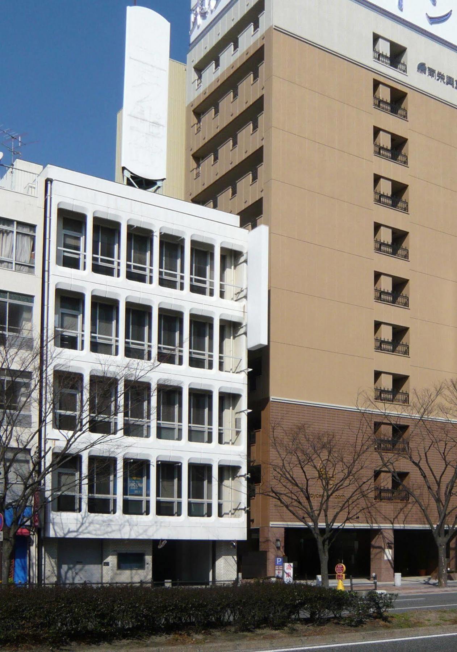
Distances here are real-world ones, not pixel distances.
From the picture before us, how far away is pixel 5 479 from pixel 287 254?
1083 inches

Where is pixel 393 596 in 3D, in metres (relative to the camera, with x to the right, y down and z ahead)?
(4.38, 7.19, 22.92)

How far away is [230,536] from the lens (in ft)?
146

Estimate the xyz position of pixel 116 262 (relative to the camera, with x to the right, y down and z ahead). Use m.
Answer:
(-5.59, -3.14, 42.91)

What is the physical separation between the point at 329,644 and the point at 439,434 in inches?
1533

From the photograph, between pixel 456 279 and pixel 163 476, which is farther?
pixel 456 279

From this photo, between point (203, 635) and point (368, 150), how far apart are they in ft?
141

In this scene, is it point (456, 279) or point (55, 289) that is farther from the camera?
point (456, 279)

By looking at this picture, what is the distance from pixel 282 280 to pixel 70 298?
14553mm

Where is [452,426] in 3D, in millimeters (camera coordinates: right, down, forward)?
(15059, 6746, 57938)

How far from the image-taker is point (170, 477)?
43.5m

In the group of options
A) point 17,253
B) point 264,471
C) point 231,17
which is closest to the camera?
point 17,253

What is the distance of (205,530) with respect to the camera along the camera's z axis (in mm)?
43688

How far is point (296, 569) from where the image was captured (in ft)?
176

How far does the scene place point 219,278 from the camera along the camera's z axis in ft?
155

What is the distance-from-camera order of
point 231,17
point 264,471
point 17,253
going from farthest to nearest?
point 231,17 → point 264,471 → point 17,253

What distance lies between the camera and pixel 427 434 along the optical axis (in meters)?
56.2

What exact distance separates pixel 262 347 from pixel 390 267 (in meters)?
13.2

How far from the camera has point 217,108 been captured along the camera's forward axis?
61719mm

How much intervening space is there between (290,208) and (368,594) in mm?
33127

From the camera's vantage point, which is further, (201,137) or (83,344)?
(201,137)

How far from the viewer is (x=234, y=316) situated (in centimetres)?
4669

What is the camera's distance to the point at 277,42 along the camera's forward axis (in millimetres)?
54031
